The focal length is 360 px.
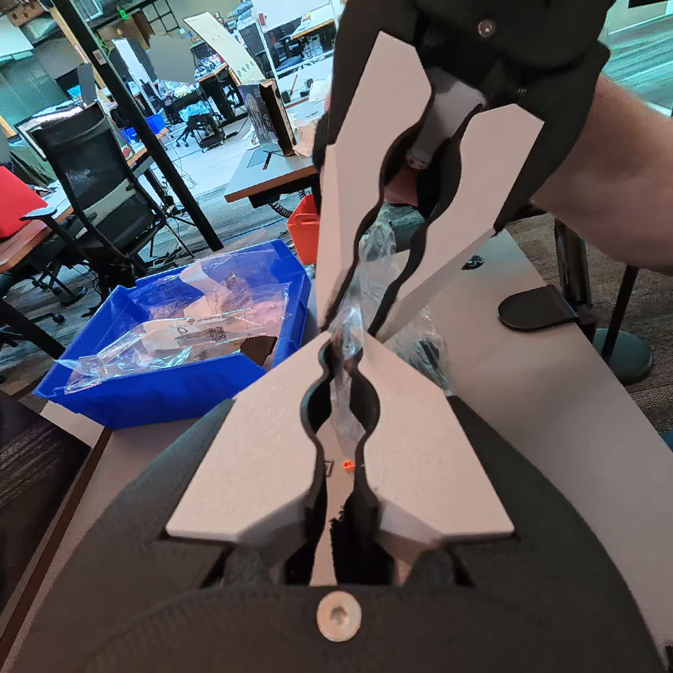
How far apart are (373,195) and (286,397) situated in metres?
0.08

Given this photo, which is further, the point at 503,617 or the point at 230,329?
the point at 230,329

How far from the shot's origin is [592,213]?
0.823 ft

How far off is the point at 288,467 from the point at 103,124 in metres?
2.45

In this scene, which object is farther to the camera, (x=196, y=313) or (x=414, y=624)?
(x=196, y=313)

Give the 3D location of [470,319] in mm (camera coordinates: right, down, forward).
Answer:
(156, -18, 418)

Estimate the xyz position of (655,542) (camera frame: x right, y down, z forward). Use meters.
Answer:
(0.209, 0.136, 0.221)

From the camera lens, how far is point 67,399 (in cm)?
42.4

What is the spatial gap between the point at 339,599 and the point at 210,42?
212.5 cm

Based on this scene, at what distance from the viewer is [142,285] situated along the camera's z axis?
0.55 m

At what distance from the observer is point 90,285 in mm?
3289

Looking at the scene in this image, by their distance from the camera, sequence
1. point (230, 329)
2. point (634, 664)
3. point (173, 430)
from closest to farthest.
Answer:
1. point (634, 664)
2. point (230, 329)
3. point (173, 430)

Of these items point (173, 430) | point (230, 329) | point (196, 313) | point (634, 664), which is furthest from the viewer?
point (196, 313)

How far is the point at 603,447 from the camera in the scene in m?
0.27

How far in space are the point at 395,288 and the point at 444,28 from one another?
0.290 ft

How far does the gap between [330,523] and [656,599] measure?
0.723ft

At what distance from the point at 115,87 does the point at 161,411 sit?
118.7 cm

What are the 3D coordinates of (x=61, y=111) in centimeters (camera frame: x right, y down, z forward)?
(-177.7, -143.5, 249.9)

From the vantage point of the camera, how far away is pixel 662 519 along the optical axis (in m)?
0.23

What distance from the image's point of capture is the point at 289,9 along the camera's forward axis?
15.154ft

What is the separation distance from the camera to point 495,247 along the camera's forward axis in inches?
19.60

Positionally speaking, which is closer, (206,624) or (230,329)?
(206,624)

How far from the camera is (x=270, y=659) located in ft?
0.14
